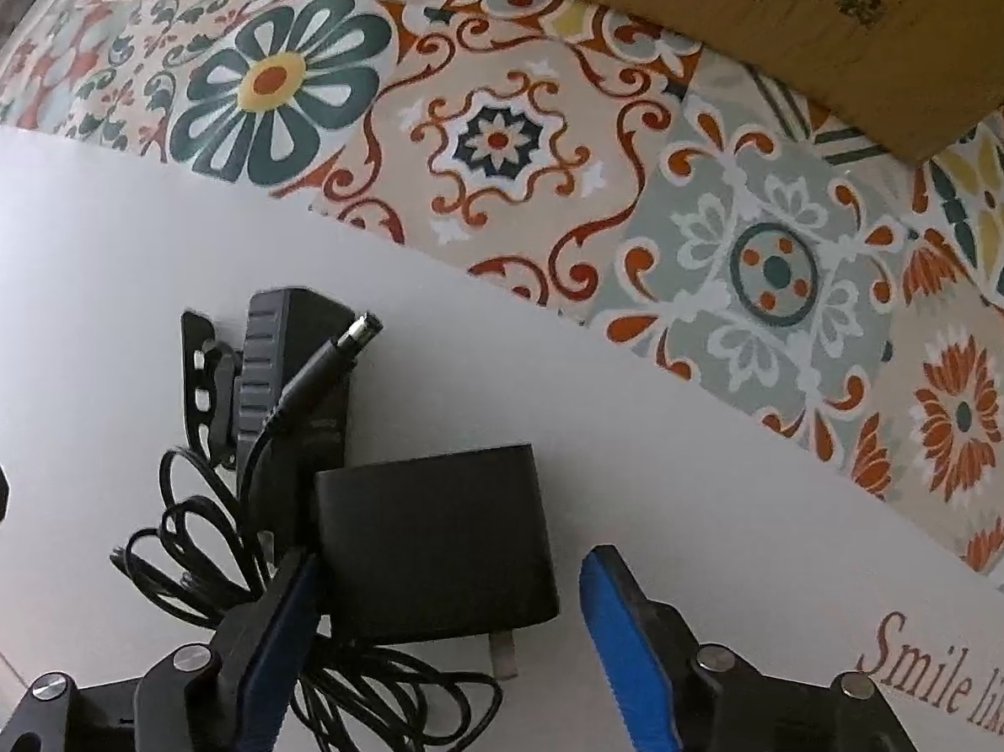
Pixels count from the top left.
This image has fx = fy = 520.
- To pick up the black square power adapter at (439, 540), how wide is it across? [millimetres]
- 50 millimetres
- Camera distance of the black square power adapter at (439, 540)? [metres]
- 0.111 metres
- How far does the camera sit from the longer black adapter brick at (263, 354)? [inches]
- 4.8 inches
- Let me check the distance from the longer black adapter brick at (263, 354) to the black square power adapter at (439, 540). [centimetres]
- 6.1 centimetres
